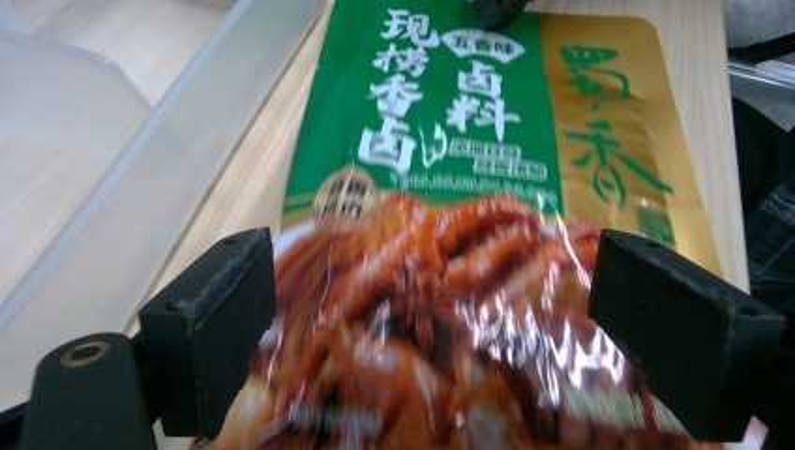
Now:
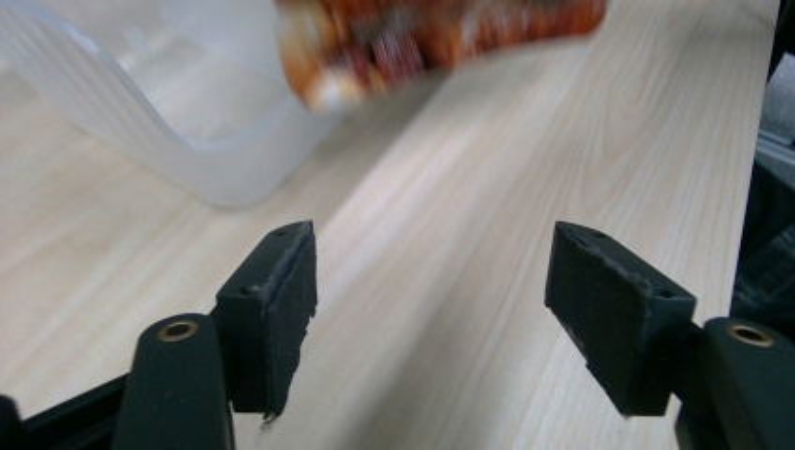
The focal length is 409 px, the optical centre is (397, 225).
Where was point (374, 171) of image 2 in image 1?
hidden
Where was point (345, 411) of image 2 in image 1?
out of view
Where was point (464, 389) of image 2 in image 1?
out of view
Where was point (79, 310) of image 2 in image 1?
out of view
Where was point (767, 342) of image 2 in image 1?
on the gripper
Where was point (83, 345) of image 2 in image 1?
out of view
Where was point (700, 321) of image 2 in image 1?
hidden
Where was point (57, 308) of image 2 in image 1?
out of view
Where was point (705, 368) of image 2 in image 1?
on the gripper
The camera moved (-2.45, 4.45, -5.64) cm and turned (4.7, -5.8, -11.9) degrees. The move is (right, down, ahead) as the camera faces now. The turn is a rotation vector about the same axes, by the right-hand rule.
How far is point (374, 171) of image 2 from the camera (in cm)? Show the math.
Same point in image 1: hidden, so can't triangulate
Estimated depth ≈ 20.2 cm
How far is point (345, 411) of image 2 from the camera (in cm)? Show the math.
Same point in image 1: out of view, so can't triangulate
Estimated depth ≈ 14.5 cm
